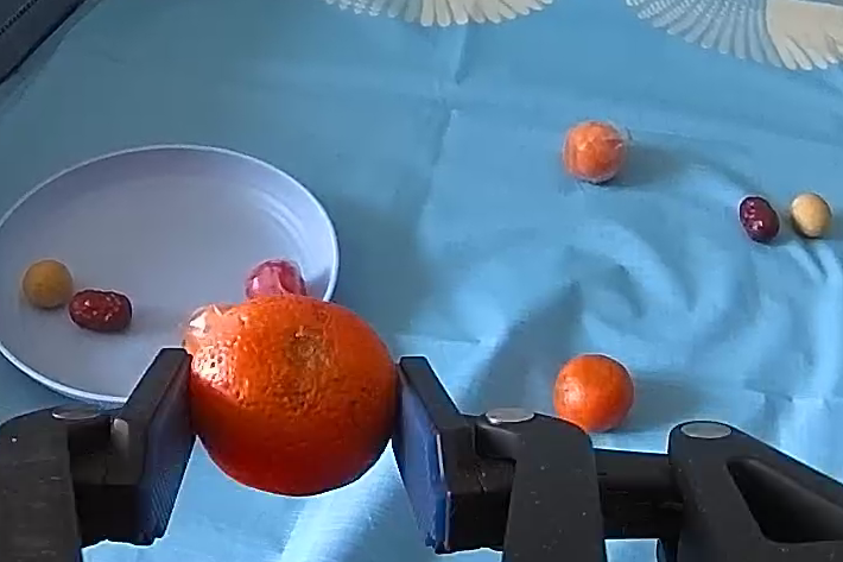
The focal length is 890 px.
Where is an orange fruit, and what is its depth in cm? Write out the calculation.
Pixel: (292, 386)
Opposite edges: (285, 294), (301, 494)
Size in pixels = √((301 − 285)² + (494 − 294)²) = 201 px
Physical size ≈ 2.9 cm
Depth = focal length × physical size ÷ size in pixels = 890 × 2.9 ÷ 201 = 12.8 cm
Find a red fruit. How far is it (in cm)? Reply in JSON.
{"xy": [754, 214], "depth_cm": 47.5}
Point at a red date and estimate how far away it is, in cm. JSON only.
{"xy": [101, 311], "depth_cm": 44.2}
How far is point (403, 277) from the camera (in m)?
0.48
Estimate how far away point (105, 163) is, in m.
0.53
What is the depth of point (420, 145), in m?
0.57
